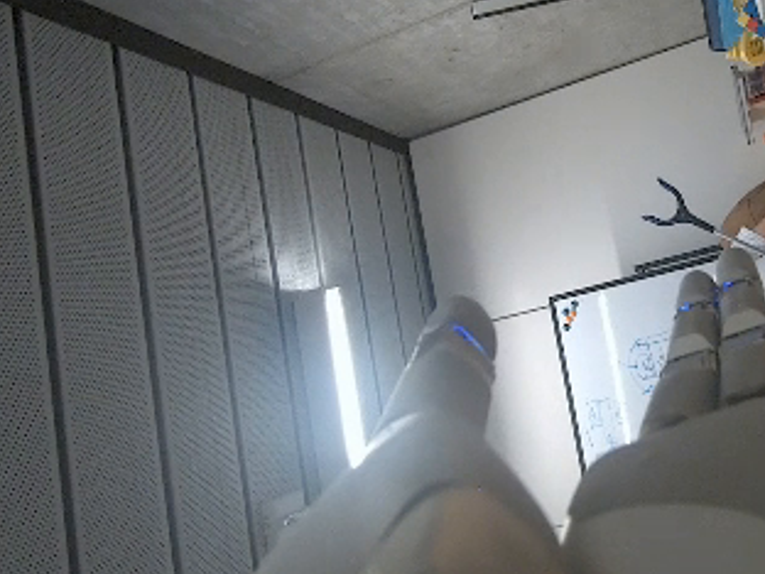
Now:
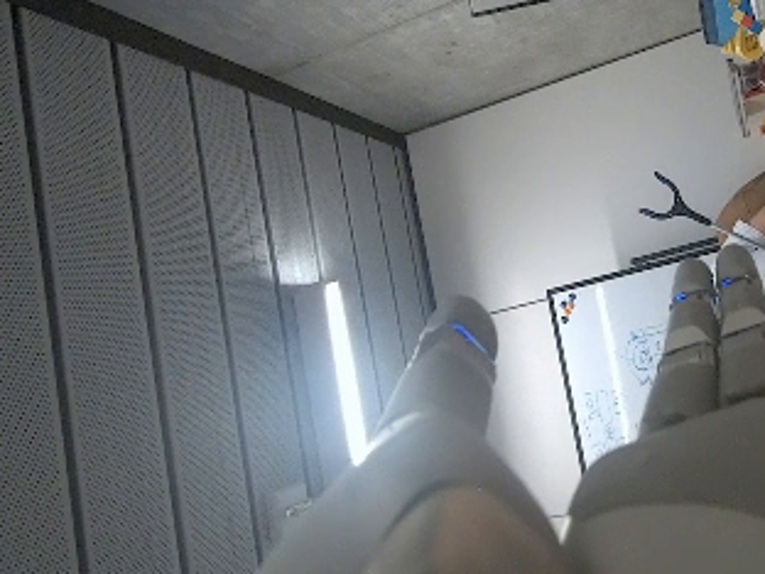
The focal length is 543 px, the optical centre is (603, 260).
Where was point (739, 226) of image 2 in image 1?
[743, 234]
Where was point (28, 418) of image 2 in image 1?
[21, 424]
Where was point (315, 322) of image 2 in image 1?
[315, 328]
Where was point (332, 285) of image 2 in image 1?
[333, 291]
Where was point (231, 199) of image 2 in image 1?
[231, 206]
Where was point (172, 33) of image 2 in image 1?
[175, 37]
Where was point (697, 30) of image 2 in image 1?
[701, 37]
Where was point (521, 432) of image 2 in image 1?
[522, 440]
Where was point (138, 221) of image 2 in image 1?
[137, 226]
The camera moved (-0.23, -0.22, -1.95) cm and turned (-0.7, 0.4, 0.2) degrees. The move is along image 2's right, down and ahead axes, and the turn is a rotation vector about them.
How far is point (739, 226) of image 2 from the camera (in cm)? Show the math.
Same point in image 1: (743, 234)
Lens distortion: small
Without the rotation = (743, 234) rotated by (0.7, -0.4, -0.2) degrees = (739, 227)
Disparity in y = 227 − 226 = 1 px, too small to triangulate
Depth ≈ 181.1 cm
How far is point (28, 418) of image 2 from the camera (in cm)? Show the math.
Same point in image 1: (21, 424)
Lens distortion: small, but non-square pixels can throw off triangulation
Depth ≈ 113.4 cm
